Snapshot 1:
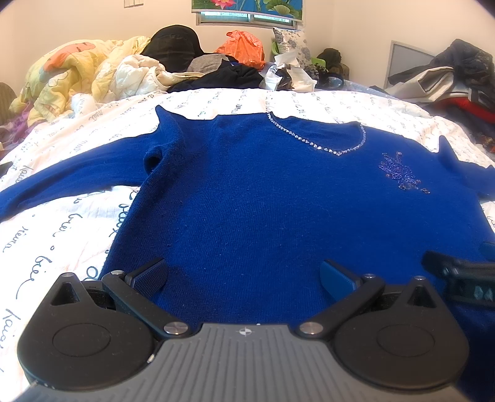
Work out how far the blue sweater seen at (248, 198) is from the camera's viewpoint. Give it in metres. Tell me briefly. Looks like 0.199 m.
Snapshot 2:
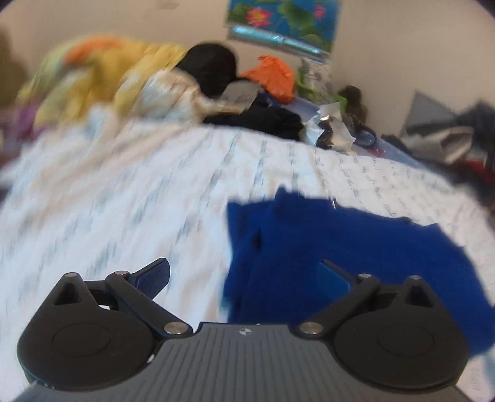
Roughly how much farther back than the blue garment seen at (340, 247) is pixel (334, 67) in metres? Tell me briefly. by 1.906 m
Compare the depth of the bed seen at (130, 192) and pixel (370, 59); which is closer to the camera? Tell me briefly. The bed seen at (130, 192) sits closer.
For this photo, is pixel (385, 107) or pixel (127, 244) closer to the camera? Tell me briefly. Pixel (127, 244).
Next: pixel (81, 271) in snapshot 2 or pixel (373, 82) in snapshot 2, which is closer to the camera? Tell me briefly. Pixel (81, 271) in snapshot 2 is closer to the camera.
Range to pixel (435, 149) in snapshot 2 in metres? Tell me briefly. 1.138 m, roughly.
